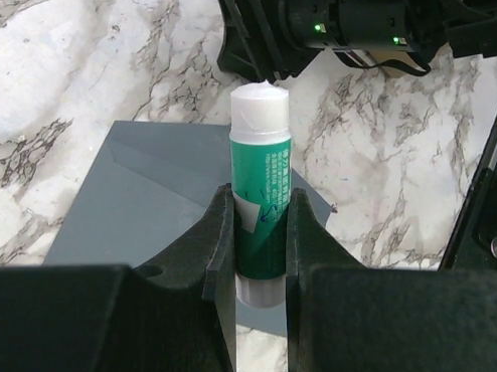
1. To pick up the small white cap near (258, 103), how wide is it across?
Around 0.017 metres
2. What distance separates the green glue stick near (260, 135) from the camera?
Around 0.115 metres
